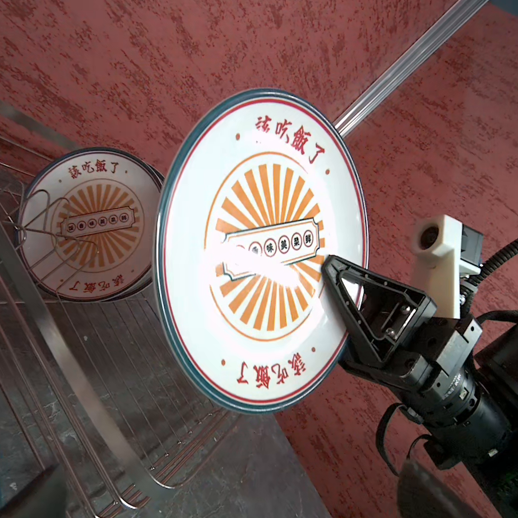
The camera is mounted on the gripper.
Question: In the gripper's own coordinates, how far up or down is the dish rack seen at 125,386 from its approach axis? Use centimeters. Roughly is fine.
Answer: 20 cm down

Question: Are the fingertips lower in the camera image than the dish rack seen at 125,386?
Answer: yes

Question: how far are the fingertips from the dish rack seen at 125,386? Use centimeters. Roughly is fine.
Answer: 35 cm

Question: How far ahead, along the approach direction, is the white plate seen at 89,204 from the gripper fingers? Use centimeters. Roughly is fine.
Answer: 35 cm

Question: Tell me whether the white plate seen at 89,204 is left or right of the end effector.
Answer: left

